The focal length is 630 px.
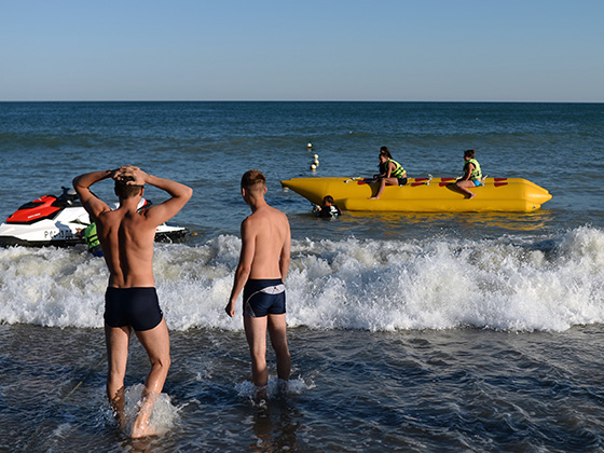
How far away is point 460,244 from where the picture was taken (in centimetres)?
1064

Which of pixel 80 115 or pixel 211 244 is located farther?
pixel 80 115

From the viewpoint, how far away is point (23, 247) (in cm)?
945

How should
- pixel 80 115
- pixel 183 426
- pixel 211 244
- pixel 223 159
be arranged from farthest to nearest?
1. pixel 80 115
2. pixel 223 159
3. pixel 211 244
4. pixel 183 426

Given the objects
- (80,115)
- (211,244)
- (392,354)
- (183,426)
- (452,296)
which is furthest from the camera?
(80,115)

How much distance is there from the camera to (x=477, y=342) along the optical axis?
20.8 feet

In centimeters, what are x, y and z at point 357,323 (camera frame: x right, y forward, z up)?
(61, 688, -106)

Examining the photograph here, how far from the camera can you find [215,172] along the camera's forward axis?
22708 mm

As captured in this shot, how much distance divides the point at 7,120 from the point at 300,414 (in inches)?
2793

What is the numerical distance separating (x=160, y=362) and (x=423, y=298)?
3.98 metres

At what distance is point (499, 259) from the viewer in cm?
883

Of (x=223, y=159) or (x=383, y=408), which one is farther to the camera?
(x=223, y=159)

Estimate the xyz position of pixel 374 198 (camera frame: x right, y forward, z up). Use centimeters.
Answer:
(172, 1483, 65)

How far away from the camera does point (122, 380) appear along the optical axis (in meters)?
4.23

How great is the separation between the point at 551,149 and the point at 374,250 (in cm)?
2424

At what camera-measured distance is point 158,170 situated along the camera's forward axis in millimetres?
23450

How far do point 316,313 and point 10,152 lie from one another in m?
26.1

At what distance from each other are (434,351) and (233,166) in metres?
19.3

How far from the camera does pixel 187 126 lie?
2046 inches

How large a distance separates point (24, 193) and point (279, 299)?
14.5 m

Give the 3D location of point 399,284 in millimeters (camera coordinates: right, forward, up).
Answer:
(1162, 7461, -687)

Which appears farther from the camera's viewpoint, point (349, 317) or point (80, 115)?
point (80, 115)

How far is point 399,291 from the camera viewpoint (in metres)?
7.41
